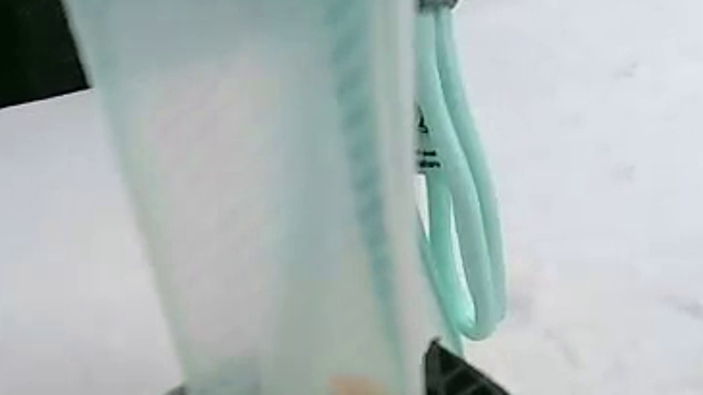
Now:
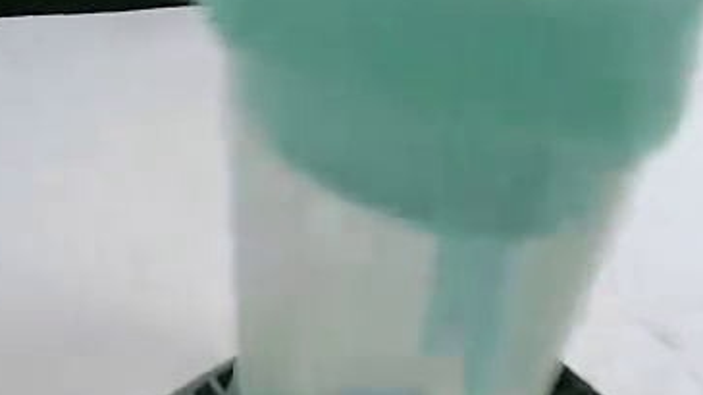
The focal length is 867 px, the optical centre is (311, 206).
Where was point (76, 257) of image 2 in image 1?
[78, 332]
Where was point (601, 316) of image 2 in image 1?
[623, 300]
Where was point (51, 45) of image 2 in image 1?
[35, 130]
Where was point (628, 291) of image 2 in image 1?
[648, 269]
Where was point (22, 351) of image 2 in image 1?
out of view
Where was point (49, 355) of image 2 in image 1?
out of view
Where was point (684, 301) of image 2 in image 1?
out of view
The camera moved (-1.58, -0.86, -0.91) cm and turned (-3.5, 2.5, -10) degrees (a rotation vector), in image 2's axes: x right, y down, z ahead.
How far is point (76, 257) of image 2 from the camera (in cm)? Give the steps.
Match in image 1: (78, 332)
Lens distortion: small
Corrected for the turn = (78, 332) rotated by (3.5, -2.5, 10) degrees = (25, 234)
Disparity in x = 25 - 76 = -51 px
Pixels from centre = 25 - 311 = -286 px
Depth = (focal length · move right - pixels from centre · move ahead) / disparity = (867 · (-1.58) - (-286) · (-0.91)) / (-51) = (-1369.86 - 260.26) / (-51) = -1630.12 / (-51) = 32.0 cm
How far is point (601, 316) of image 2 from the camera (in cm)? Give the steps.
Match in image 1: (623, 300)
Lens distortion: small
Corrected for the turn = (623, 300) rotated by (3.5, -2.5, 10) degrees = (563, 294)
Disparity in x = 563 - 601 = -38 px
Pixels from centre = 563 - 311 = 252 px
Depth = (focal length · move right - pixels from centre · move ahead) / disparity = (867 · (-1.58) - 252 · (-0.91)) / (-38) = (-1369.86 - (-229.32)) / (-38) = -1140.54 / (-38) = 30.0 cm
